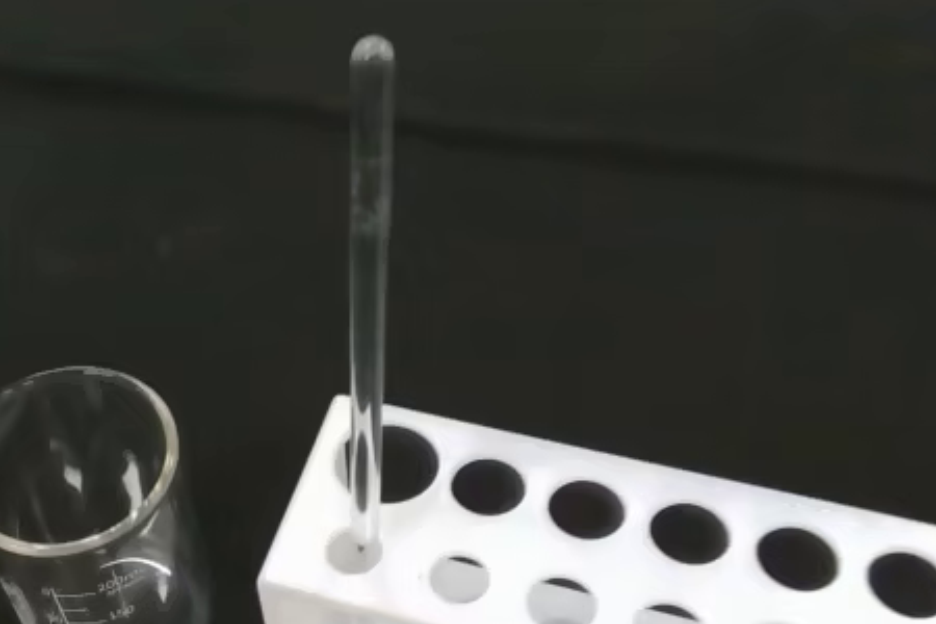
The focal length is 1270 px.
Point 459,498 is 0.078 m above the tabletop.
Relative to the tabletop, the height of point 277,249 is 0.000 m.
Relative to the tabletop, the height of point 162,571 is 0.059 m.
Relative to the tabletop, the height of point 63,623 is 0.052 m.
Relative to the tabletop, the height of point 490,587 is 0.088 m.
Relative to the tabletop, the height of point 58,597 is 0.068 m.
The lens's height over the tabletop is 0.388 m.
